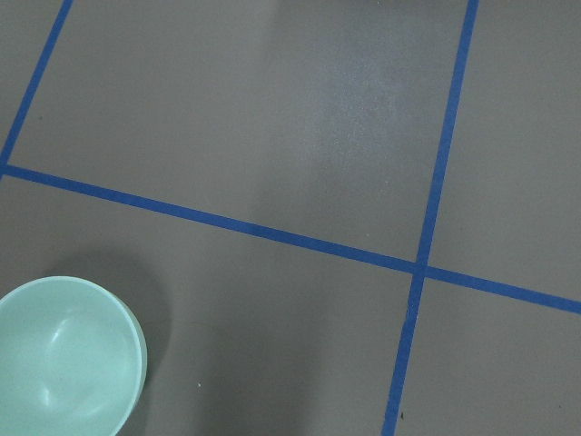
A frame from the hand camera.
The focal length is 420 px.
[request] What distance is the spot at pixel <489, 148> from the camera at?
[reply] 14.9 in.
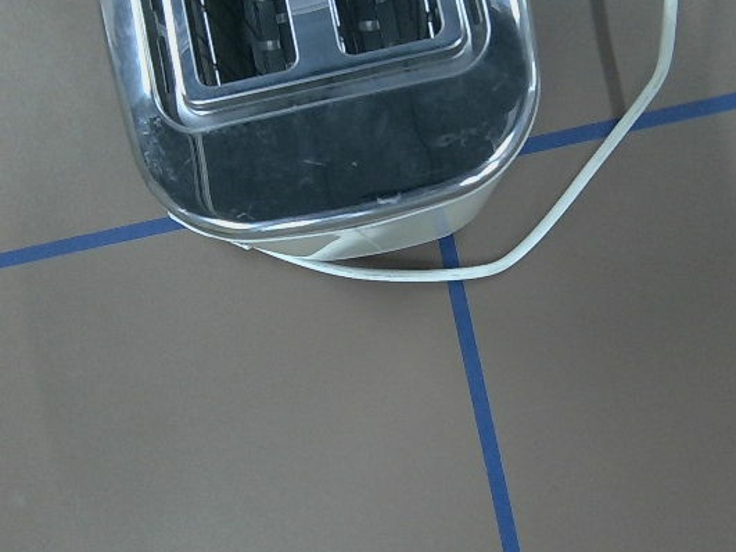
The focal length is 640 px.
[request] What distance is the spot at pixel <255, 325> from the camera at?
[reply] 16.4 in.
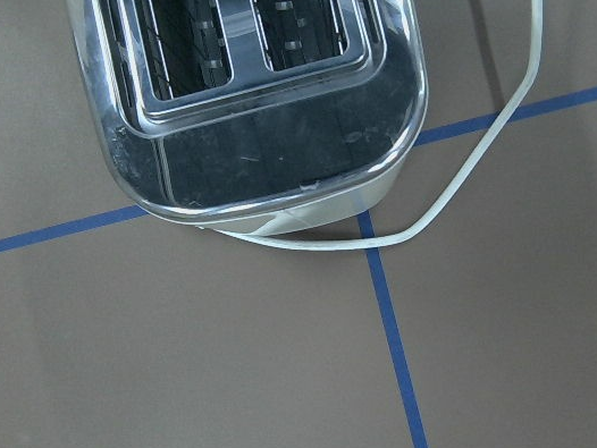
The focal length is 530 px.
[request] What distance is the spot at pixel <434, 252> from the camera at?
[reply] 15.8 in.
